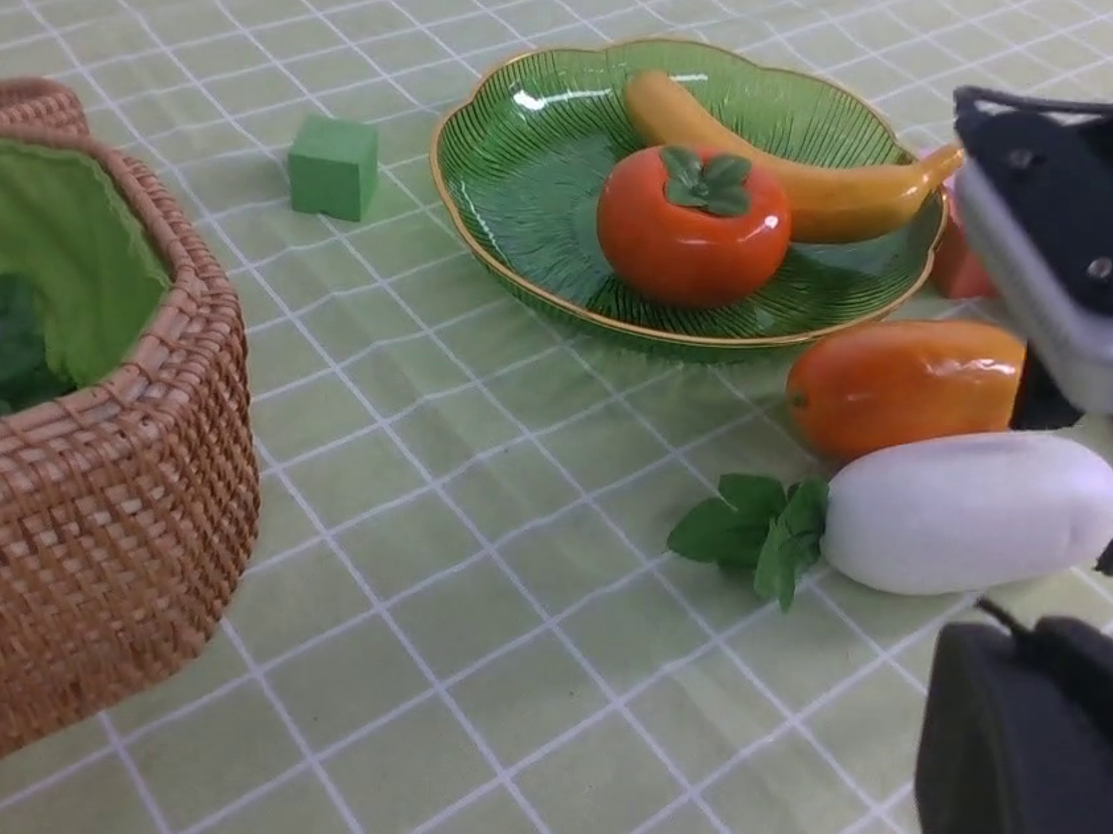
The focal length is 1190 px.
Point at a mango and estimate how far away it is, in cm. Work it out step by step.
Pixel: (904, 384)
Opposite edges: (895, 321), (919, 440)
Apparent size = sqrt((919 - 895)^2 + (440 - 321)^2) = 121 px
True size ≈ 4.7 cm
Depth = focal length * true size / apparent size = 1190 * 4.7 / 121 = 46.2 cm
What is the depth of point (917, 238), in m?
0.550
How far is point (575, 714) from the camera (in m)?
0.392
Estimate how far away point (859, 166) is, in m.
0.592
